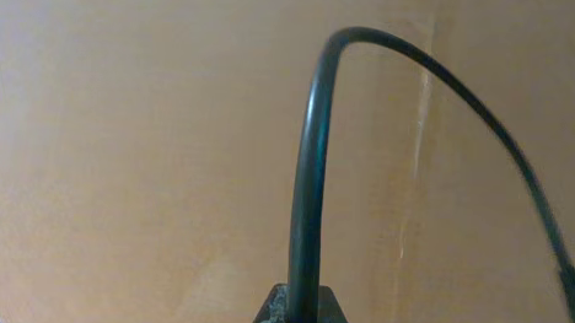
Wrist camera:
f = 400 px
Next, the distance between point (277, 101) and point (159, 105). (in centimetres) roughly 8.5 cm
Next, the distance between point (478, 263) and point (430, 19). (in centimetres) roughly 16.1 cm
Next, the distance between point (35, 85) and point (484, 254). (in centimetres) roughly 34.0 cm
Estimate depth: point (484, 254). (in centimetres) Depth: 25.6 cm.
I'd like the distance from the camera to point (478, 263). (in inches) Close to 10.2 in.
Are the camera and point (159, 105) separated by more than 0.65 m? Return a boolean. False
